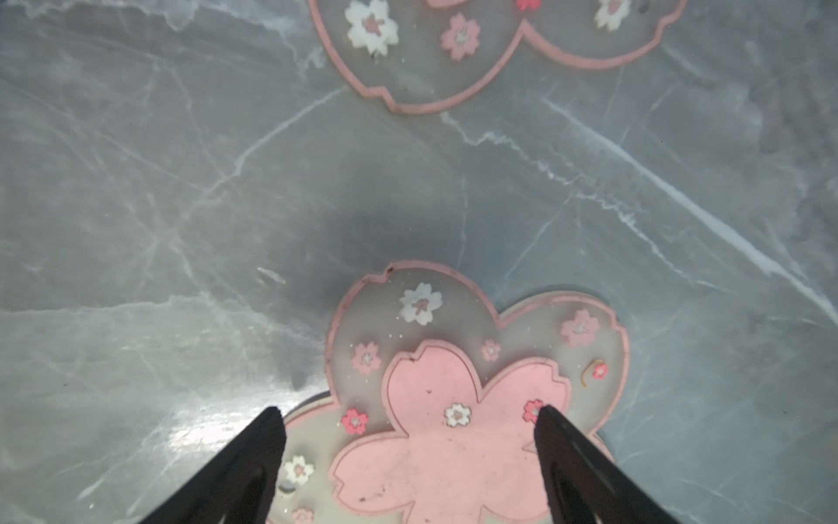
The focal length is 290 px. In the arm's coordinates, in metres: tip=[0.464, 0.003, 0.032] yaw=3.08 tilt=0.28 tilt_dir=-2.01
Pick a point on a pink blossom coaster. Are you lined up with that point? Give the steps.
Pink blossom coaster: at (414, 446)
Spot straight below the gripper: (401, 387)
Offset right in the picture ≈ 0.005 m
Offset up in the picture ≈ -0.026 m
Picture right, in the arm's axes = (cos(yaw), sin(yaw)) = (cos(3.08), sin(3.08)) = (-0.998, 0.062)
Picture up, in the arm's axes = (-sin(yaw), cos(yaw)) = (-0.062, -0.998)
Move = offset right * picture right + offset up * picture up = 0.005 * (-0.998, 0.062) + (-0.026) * (-0.062, -0.998) = (-0.003, 0.026) m
Target = tip + move = (0.464, 0.003) + (-0.003, 0.026) = (0.461, 0.029) m
Distance to move = sqrt((-0.003)^2 + 0.026^2) = 0.026 m
Lined up (within 0.02 m)? 0.026 >= 0.02, so no
